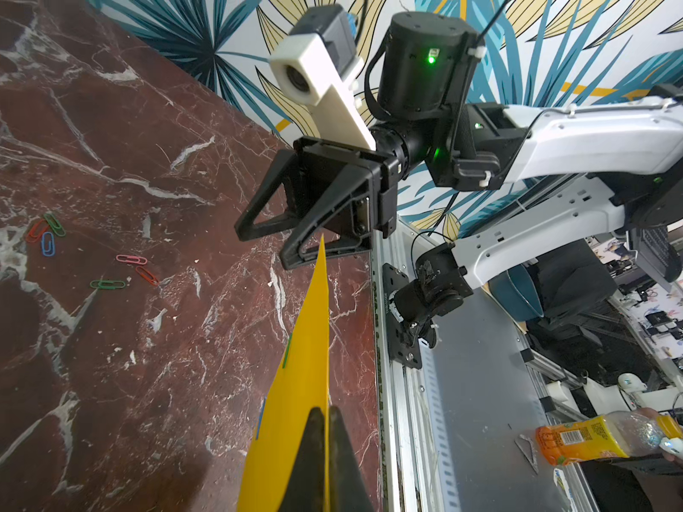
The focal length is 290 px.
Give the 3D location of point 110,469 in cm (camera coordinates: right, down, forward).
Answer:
(-17.9, 15.5, 21.2)

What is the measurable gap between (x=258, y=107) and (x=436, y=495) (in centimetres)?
71.8

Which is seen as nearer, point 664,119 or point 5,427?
point 5,427

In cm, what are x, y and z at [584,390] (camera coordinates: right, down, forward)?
(70.6, 36.7, 88.5)

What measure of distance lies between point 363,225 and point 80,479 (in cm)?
27.3

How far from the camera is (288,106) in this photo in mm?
617

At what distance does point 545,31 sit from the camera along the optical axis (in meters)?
0.523

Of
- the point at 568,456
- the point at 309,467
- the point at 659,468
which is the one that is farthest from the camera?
the point at 659,468

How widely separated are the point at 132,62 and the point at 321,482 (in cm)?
63.3

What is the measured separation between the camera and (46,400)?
0.207 metres

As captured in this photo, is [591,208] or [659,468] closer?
[591,208]

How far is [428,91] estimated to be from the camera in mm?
237

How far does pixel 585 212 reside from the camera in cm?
37.9

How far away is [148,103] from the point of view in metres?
0.433

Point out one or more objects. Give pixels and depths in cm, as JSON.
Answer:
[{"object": "orange-labelled bottle", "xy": [598, 439], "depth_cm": 54.3}]

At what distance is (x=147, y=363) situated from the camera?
0.857 feet

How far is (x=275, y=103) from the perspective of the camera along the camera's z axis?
2.008 feet

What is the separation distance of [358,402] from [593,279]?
7.011 ft
